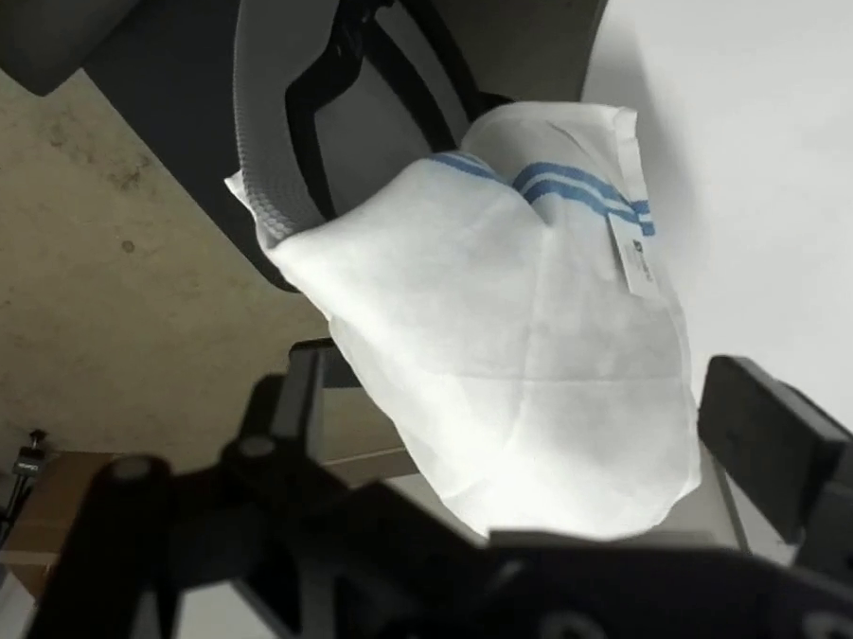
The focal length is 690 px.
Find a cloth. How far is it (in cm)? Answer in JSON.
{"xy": [468, 277], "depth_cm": 32.4}
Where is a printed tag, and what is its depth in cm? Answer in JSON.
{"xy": [628, 233], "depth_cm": 37.8}
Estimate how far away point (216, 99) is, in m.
0.895
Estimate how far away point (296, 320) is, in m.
1.878
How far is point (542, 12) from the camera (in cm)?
119.7
